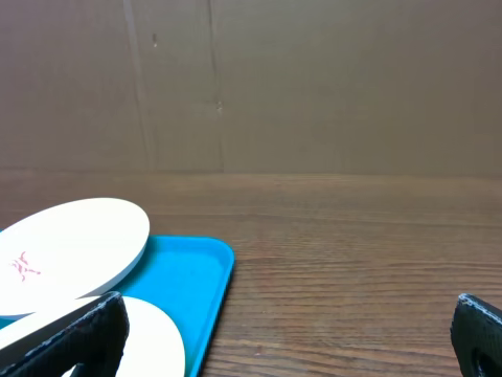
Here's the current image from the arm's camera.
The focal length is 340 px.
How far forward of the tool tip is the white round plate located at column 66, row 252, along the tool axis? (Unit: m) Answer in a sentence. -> The white round plate located at column 66, row 252 is 0.258 m ahead.
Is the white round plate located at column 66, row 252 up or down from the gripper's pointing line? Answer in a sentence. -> In the gripper frame, pointing straight at the white round plate located at column 66, row 252 requires the gripper to move down.
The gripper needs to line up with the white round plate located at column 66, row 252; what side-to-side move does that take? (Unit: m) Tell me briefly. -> From here, 0.265 m left.
